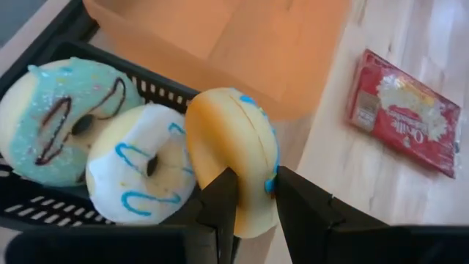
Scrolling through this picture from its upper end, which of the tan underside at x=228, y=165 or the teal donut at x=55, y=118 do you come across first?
the teal donut
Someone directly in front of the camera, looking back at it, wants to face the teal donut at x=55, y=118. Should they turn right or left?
right
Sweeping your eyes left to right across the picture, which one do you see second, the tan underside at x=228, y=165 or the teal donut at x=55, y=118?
the tan underside
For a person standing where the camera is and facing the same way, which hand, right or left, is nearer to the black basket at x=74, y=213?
left
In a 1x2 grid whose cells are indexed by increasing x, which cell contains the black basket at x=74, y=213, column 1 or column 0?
column 0
